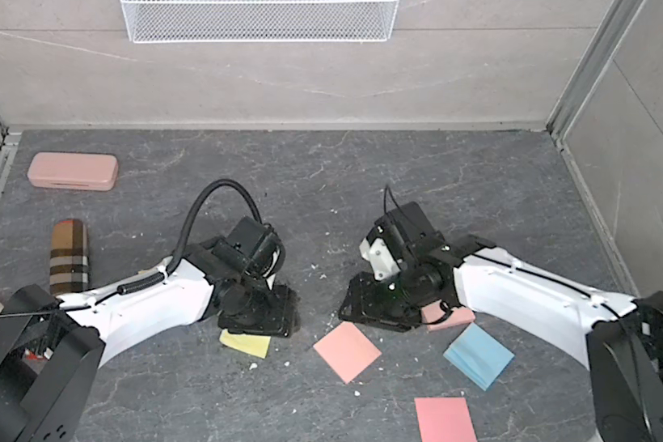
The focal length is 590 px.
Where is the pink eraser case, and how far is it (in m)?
(95, 172), 1.132 m
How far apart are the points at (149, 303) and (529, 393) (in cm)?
64.0
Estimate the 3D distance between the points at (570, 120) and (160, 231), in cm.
87.7
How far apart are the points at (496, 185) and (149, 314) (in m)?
0.83
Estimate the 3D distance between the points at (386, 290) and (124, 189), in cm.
55.7
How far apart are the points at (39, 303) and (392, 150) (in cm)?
86.2
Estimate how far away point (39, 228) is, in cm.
107.4
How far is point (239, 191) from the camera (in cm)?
81.7
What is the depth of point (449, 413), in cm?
86.7
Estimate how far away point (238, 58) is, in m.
1.14
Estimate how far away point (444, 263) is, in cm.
66.0
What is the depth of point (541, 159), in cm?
119.5
